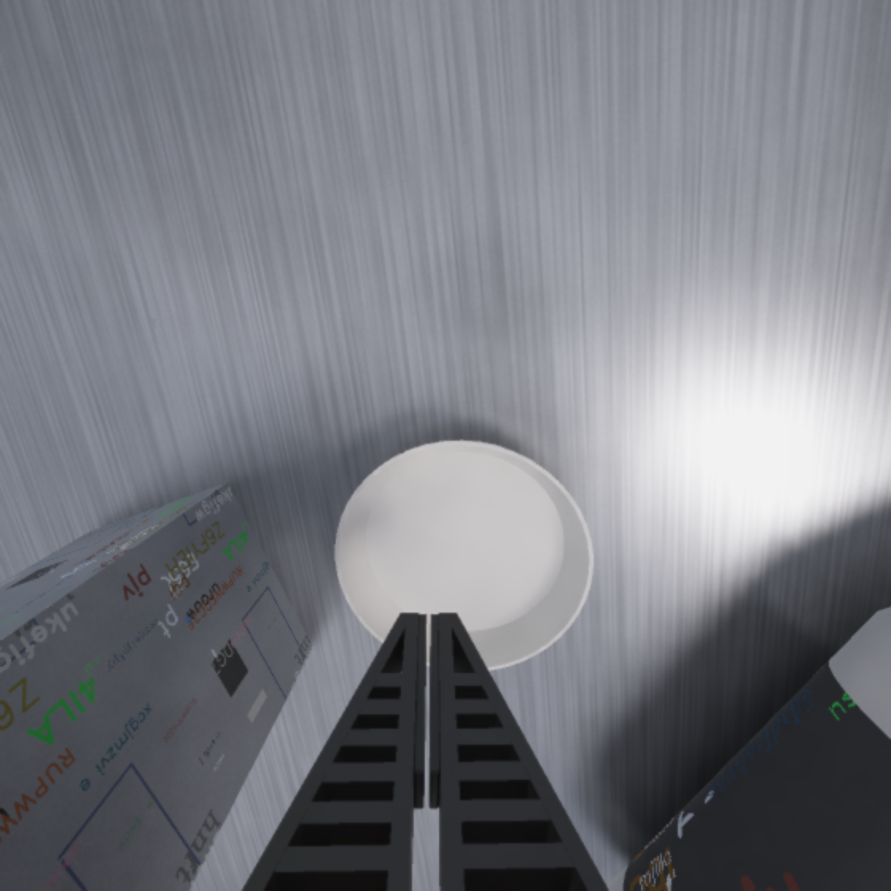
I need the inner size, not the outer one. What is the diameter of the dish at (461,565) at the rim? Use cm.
7.4
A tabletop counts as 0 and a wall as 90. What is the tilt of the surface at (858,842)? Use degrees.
56
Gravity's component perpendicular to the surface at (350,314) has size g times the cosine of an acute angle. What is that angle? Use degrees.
0
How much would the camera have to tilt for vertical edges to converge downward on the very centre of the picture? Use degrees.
17
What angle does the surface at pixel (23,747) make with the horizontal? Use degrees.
90
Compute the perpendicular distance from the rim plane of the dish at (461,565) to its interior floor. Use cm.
1.2
